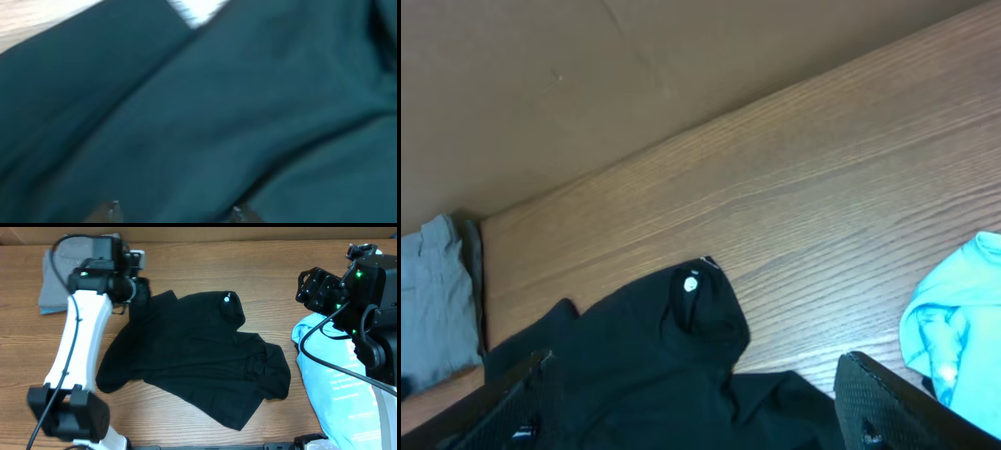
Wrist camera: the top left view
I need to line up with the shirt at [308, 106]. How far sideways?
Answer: Right by 10.7 centimetres
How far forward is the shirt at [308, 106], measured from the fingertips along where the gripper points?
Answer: 20.5 centimetres
